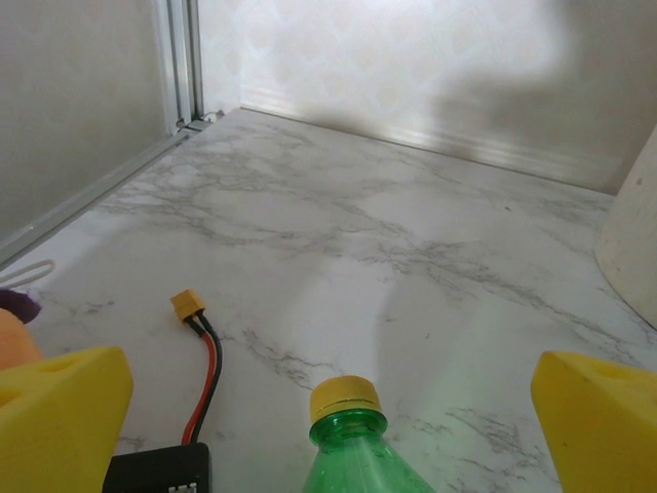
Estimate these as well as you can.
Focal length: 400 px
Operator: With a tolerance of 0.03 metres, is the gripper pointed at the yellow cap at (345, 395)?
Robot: no
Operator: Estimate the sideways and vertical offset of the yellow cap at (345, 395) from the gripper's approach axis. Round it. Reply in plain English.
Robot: The sideways and vertical offset from the gripper's axis to the yellow cap at (345, 395) is 1 centimetre right and 6 centimetres down.
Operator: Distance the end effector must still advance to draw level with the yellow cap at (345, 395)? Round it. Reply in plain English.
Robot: Counting only the direction the gripper points, the yellow cap at (345, 395) is ahead of the jaw tips by 4 centimetres.
